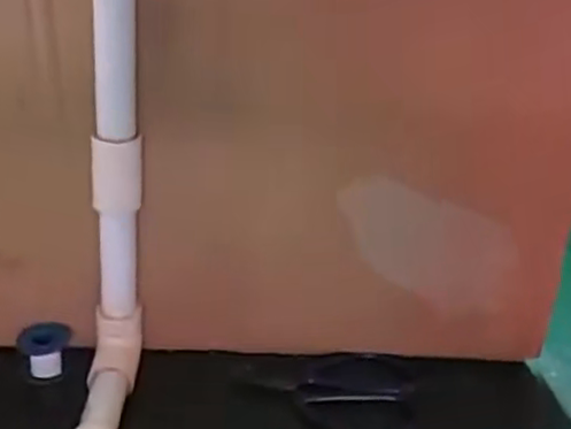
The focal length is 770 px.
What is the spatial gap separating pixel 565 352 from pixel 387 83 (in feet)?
0.858

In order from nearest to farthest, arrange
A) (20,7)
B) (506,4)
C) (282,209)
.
(506,4)
(20,7)
(282,209)

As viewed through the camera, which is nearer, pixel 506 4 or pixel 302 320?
pixel 506 4

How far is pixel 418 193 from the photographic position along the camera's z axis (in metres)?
0.447

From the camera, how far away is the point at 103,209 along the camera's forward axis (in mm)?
424

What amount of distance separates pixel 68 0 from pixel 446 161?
22.1 centimetres

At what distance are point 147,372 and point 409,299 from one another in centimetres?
17.1

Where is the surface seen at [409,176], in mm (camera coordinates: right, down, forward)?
(72, -22, 436)

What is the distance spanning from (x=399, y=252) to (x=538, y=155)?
102mm

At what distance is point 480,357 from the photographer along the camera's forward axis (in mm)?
507

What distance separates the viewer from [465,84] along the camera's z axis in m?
0.385

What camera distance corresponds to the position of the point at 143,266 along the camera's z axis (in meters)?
0.462

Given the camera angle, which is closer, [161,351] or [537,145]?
[537,145]

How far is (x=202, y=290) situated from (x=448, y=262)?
153 millimetres

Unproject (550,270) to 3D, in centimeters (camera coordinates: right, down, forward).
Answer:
(17.1, 3.6, 48.3)

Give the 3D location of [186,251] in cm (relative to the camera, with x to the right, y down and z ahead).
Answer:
(-5.8, 2.1, 45.9)

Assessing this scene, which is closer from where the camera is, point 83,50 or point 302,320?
point 83,50

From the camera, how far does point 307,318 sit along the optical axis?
1.600 feet

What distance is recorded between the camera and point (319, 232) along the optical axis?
45.8cm

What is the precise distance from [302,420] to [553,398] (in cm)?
16.3

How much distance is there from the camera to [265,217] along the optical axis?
1.483 ft

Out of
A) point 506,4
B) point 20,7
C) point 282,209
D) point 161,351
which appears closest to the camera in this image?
point 506,4

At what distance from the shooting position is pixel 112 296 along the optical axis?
0.458 m
